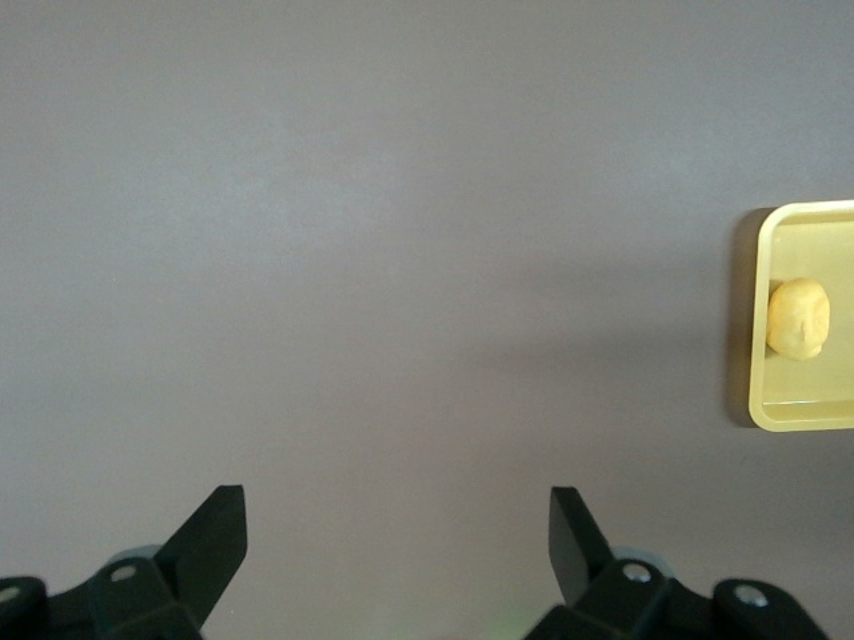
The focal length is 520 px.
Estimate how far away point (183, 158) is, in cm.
59.2
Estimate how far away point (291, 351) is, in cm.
62.5
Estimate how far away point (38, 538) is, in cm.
67.9
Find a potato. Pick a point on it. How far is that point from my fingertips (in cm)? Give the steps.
Where the fingertips would meet: at (398, 521), depth ≈ 16.4 cm
Potato: at (798, 307), depth ≈ 56.2 cm
Forward = object depth - fingertip depth = 56.2 - 16.4 = 39.8 cm
Right of the fingertips ≈ 41.4 cm
Down from the fingertips ≈ -8.2 cm
Total distance = √(forward² + right² + down²) = √(39.8² + 41.4² + (-8.2)²) = 58.0 cm
